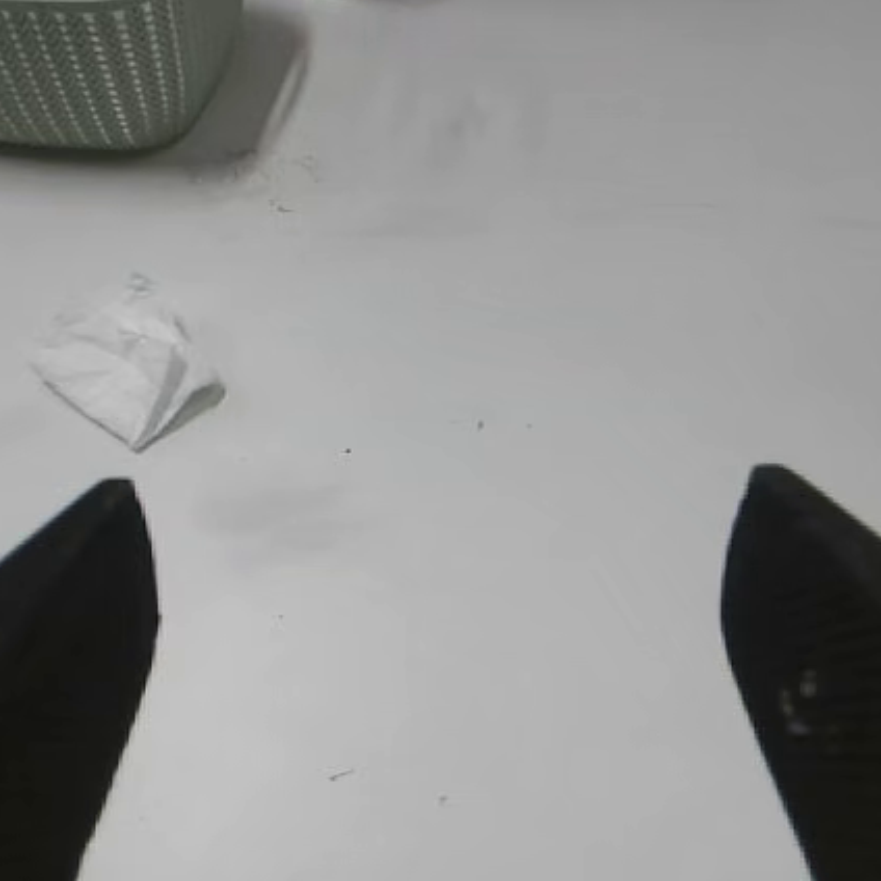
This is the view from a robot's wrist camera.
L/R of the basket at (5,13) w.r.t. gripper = left
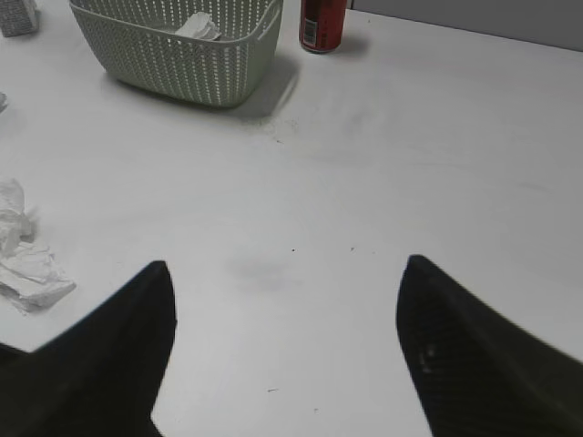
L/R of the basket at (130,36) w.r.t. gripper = left
